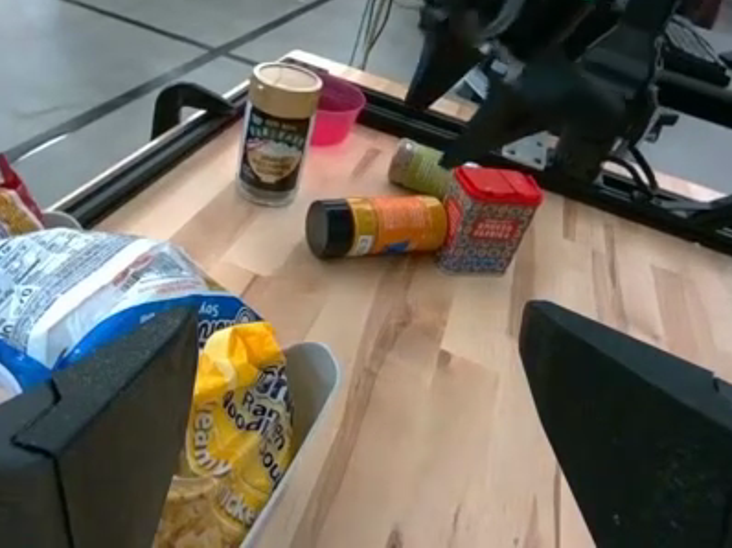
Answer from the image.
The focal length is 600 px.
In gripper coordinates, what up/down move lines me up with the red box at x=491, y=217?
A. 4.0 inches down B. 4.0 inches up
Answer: A.
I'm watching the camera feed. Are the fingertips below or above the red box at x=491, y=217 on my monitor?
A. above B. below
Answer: B.
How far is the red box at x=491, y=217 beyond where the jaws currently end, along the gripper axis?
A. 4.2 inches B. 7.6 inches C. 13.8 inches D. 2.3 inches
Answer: C.
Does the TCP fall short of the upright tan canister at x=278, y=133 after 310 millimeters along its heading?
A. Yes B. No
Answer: A.
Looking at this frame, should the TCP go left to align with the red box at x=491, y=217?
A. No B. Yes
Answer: A.
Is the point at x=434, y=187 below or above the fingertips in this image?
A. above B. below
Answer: A.
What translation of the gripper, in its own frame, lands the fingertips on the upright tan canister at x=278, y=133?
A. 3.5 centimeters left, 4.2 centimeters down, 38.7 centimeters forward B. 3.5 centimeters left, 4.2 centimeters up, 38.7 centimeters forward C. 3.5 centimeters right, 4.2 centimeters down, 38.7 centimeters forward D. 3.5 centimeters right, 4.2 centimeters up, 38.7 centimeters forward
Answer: A.
